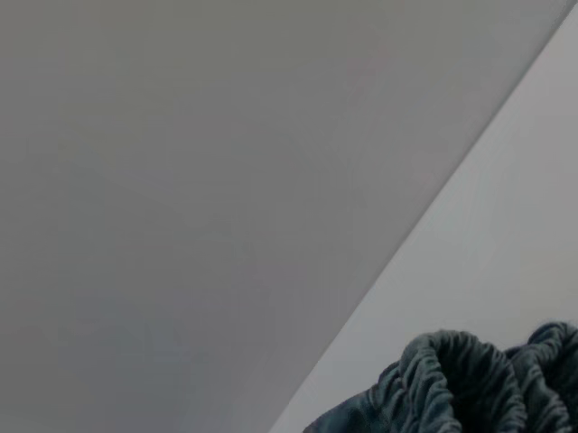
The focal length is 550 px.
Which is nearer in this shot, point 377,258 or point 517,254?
point 517,254

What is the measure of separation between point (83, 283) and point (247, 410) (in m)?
0.178

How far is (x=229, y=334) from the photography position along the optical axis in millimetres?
411

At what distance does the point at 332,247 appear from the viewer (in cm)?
39.2

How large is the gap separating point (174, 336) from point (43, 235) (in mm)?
118

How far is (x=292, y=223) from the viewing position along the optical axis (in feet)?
1.230

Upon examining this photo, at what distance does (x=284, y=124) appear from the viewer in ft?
1.106

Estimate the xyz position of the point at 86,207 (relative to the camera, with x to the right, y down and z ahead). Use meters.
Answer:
(-0.127, -0.006, 0.336)

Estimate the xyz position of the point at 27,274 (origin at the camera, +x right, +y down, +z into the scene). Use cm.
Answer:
(-17.0, 3.6, 35.1)

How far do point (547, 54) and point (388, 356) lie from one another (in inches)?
8.54

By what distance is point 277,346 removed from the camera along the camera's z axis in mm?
427

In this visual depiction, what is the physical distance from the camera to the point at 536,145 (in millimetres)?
319

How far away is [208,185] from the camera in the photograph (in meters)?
0.346

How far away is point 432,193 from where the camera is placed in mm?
385

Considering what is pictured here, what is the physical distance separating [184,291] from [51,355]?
104 mm

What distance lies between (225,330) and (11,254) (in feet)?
0.503

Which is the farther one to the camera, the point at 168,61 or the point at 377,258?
the point at 377,258

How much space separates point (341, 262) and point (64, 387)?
0.731ft

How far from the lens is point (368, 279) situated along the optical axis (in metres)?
0.412

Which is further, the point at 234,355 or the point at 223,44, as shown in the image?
the point at 234,355

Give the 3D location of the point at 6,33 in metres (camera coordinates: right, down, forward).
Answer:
(-0.146, -0.093, 0.279)
